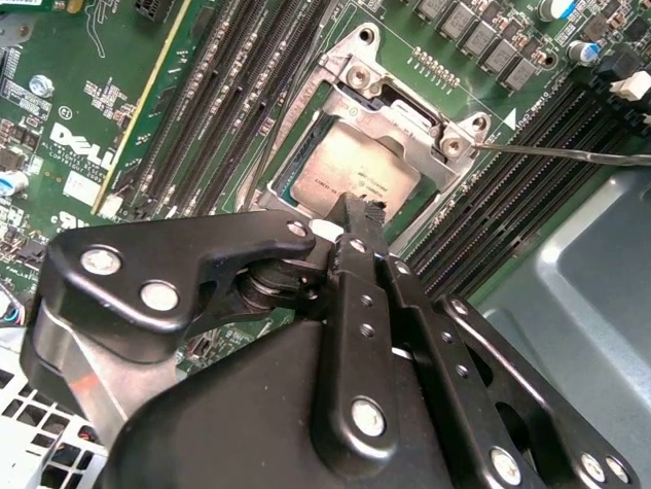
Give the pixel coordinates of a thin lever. column 574, row 153
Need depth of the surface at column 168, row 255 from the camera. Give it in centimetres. About 7.9 cm from the camera.
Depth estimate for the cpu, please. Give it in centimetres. 16.3 cm, roughly.
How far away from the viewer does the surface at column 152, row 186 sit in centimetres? The surface at column 152, row 186 sits about 16.9 cm away.
